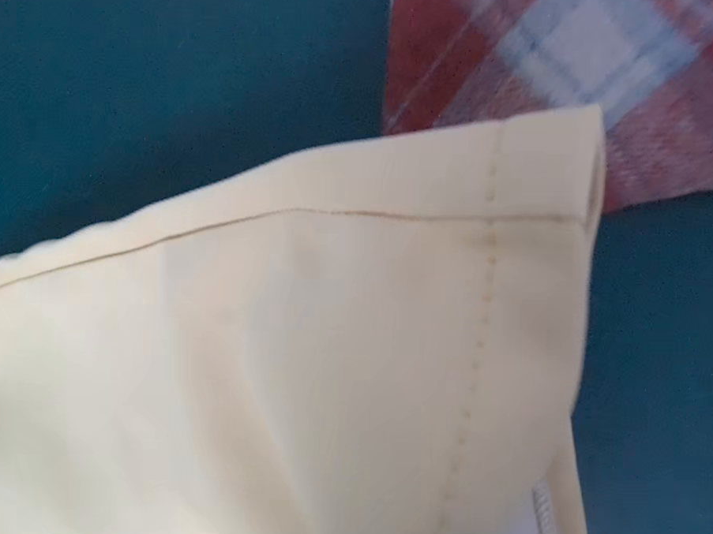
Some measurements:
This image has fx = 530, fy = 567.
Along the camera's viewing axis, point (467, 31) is 18.0 cm out.
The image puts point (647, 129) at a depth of 17.1 cm.
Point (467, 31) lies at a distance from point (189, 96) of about 11.4 cm.
